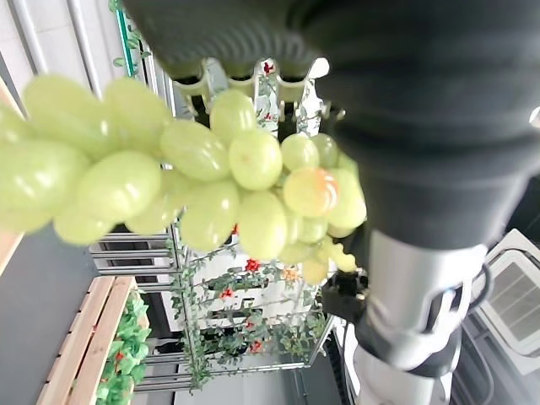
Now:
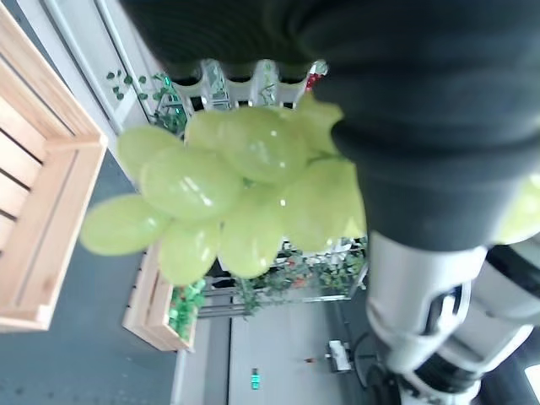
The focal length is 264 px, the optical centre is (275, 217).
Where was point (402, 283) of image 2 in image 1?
on the gripper
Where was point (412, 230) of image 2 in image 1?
on the gripper
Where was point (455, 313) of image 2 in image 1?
on the gripper
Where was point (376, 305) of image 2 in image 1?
on the gripper
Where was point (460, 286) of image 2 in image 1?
on the gripper
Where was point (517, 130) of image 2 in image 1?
on the gripper
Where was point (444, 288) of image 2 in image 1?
on the gripper
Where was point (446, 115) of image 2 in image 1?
on the gripper
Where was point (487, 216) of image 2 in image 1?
on the gripper
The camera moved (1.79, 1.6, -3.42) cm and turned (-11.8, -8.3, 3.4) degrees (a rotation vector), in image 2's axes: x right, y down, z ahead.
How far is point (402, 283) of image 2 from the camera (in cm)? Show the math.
Same point in image 1: it moves with the camera, so can't triangulate
Depth ≈ 8.3 cm
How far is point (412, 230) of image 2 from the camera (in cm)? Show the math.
Same point in image 1: it moves with the camera, so can't triangulate
Depth ≈ 7.0 cm
